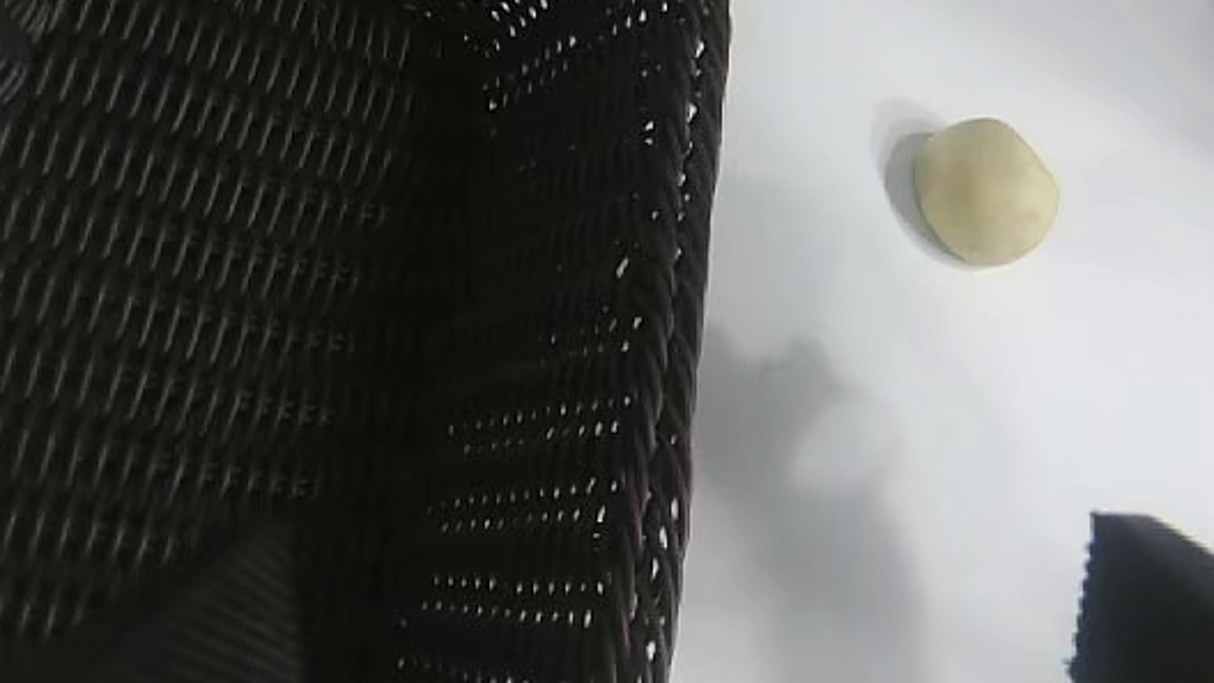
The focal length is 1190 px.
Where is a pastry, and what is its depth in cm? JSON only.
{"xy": [985, 192], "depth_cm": 60.8}
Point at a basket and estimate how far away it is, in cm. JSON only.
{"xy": [642, 493], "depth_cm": 29.8}
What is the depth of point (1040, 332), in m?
0.64
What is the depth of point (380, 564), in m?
0.36
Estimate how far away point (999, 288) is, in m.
0.63
